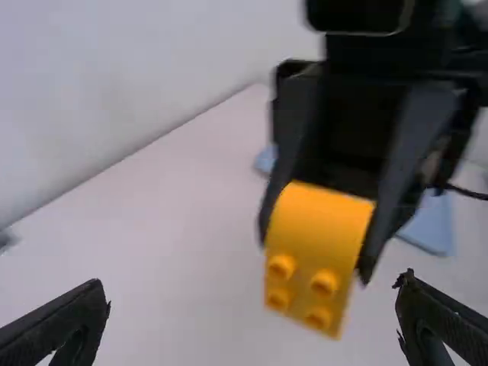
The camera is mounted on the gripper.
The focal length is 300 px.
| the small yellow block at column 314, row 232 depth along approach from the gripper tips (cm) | 1.0 |
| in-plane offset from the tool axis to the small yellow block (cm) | right by 2.0, then up by 1.6 |
